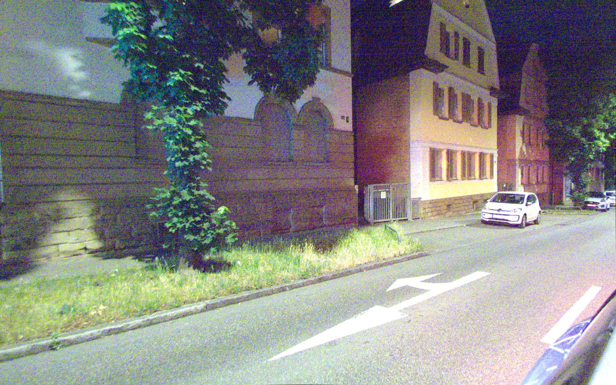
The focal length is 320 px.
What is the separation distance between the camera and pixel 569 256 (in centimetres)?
723

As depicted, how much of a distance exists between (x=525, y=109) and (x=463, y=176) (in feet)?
33.6

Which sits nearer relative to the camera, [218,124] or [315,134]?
[218,124]

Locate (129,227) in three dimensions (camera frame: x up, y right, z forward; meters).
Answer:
(-0.79, -3.71, 6.76)

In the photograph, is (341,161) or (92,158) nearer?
(92,158)

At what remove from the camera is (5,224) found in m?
5.55

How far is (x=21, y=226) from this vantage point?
564 centimetres

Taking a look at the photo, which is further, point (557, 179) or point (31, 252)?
point (557, 179)

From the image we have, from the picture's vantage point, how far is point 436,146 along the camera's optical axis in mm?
15178

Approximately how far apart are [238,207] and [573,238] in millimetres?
10428

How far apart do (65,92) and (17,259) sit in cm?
307

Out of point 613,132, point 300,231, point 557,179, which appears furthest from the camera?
point 557,179

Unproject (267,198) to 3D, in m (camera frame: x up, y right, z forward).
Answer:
(-0.27, -1.04, 8.98)

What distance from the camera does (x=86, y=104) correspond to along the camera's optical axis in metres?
6.29

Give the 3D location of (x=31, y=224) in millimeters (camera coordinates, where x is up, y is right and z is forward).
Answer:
(-612, -4902, 5740)

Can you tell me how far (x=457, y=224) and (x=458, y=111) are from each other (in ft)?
23.5

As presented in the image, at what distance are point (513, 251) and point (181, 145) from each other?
806 cm

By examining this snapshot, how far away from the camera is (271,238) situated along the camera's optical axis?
28.5 ft

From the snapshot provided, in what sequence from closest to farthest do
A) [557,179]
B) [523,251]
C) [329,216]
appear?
[523,251], [329,216], [557,179]

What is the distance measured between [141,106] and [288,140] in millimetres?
4130

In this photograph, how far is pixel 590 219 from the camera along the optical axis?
16.5 meters

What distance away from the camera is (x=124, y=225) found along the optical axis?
6695 millimetres

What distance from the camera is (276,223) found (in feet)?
30.9
